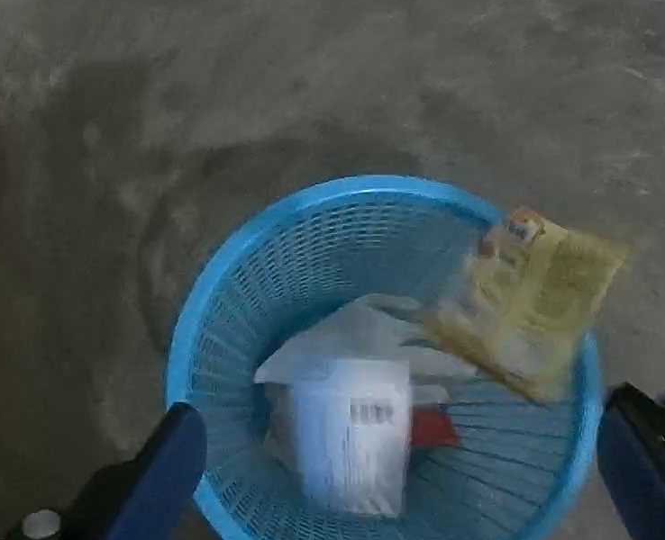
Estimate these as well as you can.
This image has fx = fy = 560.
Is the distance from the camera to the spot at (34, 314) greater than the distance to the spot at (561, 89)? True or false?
false

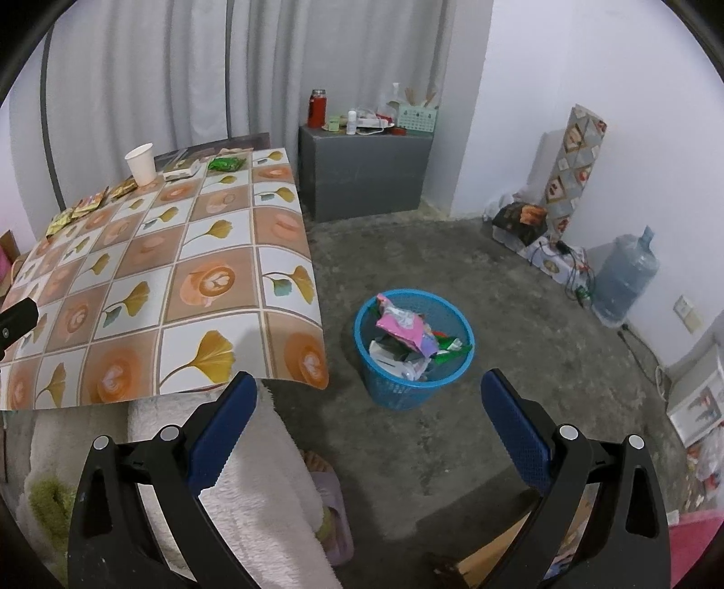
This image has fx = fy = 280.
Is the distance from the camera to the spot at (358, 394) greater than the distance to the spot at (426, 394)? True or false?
true

